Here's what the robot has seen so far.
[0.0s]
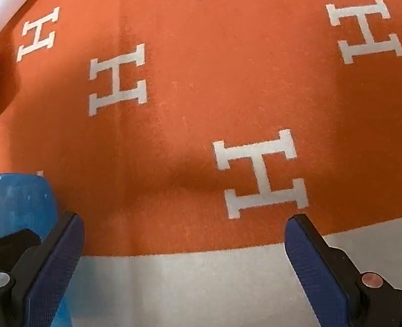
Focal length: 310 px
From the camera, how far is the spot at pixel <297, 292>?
160 millimetres

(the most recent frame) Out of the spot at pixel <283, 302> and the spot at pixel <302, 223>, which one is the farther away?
The spot at pixel <283, 302>

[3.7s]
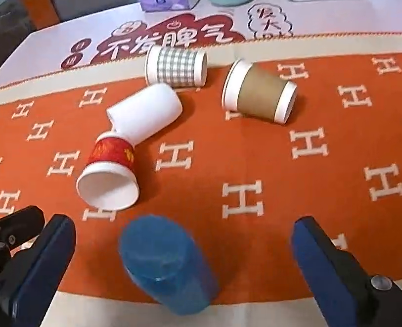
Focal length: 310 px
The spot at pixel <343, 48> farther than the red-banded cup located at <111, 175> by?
151 millimetres

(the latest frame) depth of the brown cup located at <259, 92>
382 millimetres

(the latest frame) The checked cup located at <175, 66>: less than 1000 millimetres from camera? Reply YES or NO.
YES

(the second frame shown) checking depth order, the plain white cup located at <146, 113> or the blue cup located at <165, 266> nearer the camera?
The blue cup

